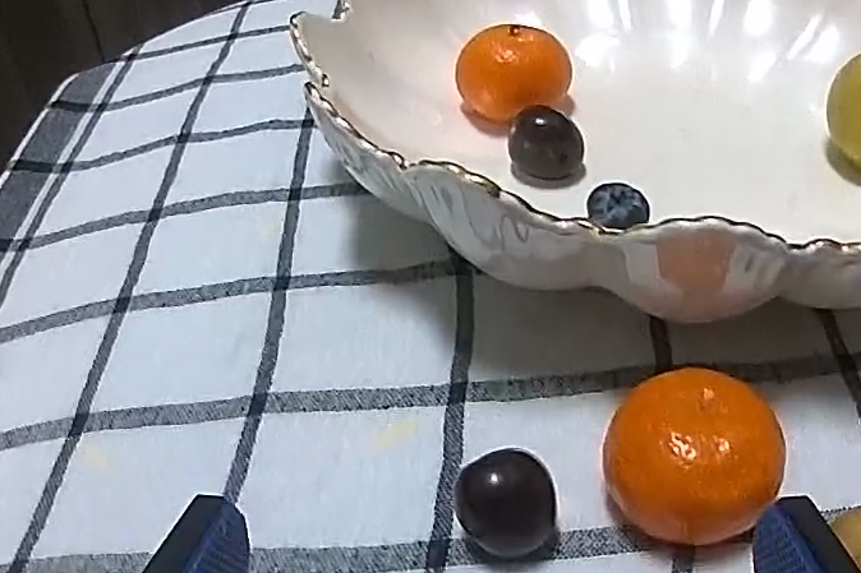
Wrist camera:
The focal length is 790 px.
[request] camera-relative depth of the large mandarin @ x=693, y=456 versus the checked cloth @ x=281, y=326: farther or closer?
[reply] closer
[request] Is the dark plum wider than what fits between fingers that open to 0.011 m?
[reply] Yes.
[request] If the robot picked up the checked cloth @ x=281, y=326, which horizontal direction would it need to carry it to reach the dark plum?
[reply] right
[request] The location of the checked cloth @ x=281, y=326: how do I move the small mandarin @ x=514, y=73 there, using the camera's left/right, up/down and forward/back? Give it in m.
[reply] left by 0.077, down by 0.097 and back by 0.046
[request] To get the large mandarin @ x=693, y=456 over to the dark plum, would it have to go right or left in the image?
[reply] left
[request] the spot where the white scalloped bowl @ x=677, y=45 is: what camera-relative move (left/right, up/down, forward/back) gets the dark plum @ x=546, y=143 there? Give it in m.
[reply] right by 0.070, up by 0.068 and forward by 0.084
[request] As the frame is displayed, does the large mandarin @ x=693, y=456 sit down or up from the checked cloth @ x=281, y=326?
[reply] down
